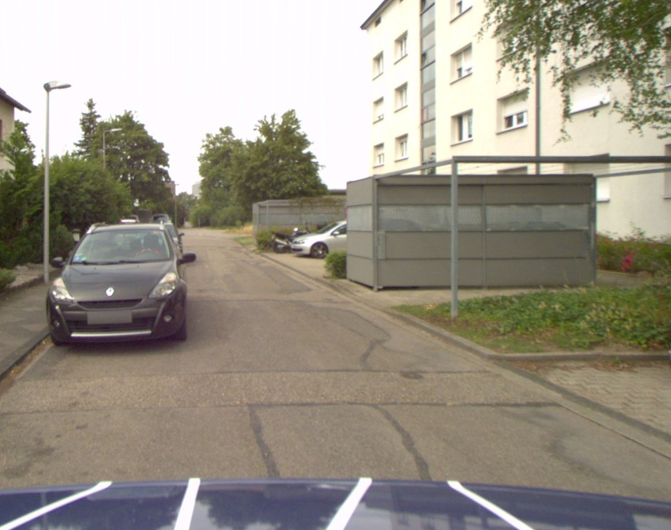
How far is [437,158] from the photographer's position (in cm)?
2583

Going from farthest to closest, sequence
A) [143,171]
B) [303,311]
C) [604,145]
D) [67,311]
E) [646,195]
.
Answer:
[143,171] → [604,145] → [646,195] → [303,311] → [67,311]

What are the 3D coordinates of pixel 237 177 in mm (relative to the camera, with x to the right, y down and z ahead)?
(-5698, -5013, 28493)

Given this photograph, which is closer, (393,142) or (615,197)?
(615,197)

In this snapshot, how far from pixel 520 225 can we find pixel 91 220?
18830mm

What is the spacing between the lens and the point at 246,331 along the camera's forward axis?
737 centimetres

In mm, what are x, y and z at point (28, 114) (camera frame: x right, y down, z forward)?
(-12852, -6337, 18479)

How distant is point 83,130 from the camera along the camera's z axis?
43074 millimetres

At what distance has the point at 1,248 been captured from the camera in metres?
10.4

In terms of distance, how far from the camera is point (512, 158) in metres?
20.8

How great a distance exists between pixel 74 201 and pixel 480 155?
17.9m

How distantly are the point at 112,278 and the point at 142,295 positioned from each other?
52 centimetres

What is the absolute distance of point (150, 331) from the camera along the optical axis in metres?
5.32

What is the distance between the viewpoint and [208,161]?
56.7 meters

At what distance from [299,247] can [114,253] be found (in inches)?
510

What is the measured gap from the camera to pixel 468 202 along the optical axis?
11.1 metres

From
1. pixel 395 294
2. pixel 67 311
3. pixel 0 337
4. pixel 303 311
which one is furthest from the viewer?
pixel 395 294

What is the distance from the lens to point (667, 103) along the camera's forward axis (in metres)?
7.45

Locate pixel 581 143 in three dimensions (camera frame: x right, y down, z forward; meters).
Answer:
(7.01, -3.74, 17.60)

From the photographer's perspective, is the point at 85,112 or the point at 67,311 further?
the point at 85,112

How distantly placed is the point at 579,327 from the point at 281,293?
5641mm

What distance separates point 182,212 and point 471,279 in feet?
148

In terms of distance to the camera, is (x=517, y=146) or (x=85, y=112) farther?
(x=85, y=112)
